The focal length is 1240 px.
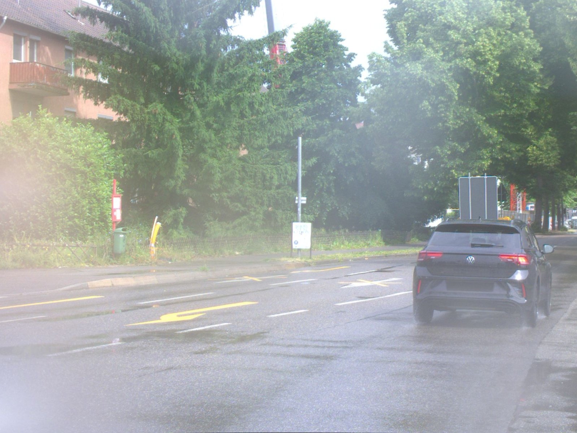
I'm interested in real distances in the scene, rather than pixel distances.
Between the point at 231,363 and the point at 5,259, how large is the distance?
2067 centimetres

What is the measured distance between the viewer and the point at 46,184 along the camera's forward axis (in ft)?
142

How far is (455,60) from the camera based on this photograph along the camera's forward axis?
57650 mm

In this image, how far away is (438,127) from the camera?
5881 cm

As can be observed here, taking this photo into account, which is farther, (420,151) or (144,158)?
(420,151)

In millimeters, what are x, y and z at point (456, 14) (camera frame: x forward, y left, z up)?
(65462, -8919, 10619)

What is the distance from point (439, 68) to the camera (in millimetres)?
55602

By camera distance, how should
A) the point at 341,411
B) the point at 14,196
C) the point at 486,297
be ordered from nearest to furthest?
the point at 341,411
the point at 486,297
the point at 14,196

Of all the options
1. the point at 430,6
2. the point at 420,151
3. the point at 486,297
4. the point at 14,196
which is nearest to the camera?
the point at 486,297

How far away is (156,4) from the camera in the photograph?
160 ft

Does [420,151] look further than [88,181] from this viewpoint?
Yes

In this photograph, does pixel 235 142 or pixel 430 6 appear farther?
pixel 430 6

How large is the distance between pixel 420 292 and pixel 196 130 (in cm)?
3061

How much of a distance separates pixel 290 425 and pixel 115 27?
144 feet

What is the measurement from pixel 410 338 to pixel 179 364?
514 centimetres

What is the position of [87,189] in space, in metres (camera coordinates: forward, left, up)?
(43.82, 7.14, 0.95)

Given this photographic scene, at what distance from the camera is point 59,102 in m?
53.4

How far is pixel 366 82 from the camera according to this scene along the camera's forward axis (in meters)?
72.5

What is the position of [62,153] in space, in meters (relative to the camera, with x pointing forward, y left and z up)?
(43.71, 7.99, 2.22)

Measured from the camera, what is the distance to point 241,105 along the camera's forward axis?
158 feet

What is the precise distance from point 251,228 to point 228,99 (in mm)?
5026

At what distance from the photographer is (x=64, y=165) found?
4361 centimetres

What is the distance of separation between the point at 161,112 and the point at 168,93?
1706 millimetres
